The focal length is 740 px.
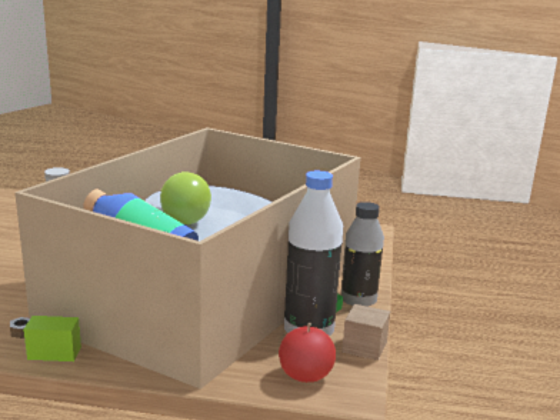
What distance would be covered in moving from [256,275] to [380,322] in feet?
0.51

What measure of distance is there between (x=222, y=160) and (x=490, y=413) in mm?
1196

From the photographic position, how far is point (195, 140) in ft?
3.70

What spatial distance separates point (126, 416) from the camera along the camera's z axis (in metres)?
1.86

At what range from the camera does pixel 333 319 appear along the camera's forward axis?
35.60 inches

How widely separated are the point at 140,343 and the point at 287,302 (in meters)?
0.19

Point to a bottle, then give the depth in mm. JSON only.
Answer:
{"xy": [313, 257], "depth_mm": 857}

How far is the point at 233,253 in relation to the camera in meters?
0.79

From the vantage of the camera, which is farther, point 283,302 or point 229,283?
point 283,302

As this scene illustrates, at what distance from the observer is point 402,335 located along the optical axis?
7.613 feet

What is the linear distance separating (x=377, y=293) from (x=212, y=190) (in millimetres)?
279

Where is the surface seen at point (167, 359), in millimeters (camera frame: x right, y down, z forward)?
(-123, 164, 798)

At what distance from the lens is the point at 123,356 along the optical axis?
0.83m

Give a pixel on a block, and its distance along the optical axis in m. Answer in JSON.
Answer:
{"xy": [52, 339], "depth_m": 0.816}

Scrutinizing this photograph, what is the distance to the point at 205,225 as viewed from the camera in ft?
3.23

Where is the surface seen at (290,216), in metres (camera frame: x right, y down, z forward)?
(0.012, 0.008, 0.887)

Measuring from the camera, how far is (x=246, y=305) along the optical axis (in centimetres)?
83.6
